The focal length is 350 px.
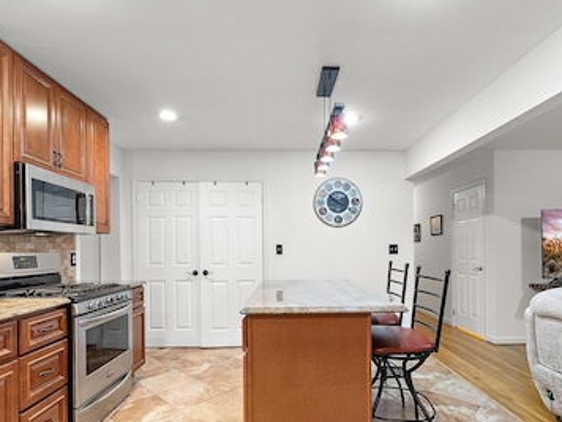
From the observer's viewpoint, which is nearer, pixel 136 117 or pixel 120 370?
pixel 120 370

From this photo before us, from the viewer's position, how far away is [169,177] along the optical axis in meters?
4.41

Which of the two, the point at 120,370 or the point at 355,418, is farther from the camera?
the point at 120,370

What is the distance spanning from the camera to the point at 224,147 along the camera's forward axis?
14.3 feet

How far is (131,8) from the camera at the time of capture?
1.92 m

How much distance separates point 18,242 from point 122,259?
4.93 feet

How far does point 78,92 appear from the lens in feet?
9.54

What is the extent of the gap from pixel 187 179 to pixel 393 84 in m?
2.66

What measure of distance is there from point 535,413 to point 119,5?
360 cm

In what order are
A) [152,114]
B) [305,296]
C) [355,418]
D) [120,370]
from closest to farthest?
1. [355,418]
2. [305,296]
3. [120,370]
4. [152,114]

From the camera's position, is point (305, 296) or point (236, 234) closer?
point (305, 296)

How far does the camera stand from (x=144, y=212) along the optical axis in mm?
4342

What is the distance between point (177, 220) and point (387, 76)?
287 centimetres

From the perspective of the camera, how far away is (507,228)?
4.34m

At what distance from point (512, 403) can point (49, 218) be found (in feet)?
11.9

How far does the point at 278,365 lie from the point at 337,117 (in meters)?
1.55

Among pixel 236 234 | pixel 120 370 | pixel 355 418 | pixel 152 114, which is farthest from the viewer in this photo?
pixel 236 234

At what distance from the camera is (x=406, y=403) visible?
2534mm

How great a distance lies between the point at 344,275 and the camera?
4.42 m

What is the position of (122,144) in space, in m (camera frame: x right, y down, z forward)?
(-1.85, -0.73, 4.23)

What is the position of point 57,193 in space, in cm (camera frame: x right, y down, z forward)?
(-161, -10, 258)

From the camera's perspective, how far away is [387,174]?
4.54m

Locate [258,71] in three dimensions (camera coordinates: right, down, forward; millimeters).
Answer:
(-156, -932, 2556)
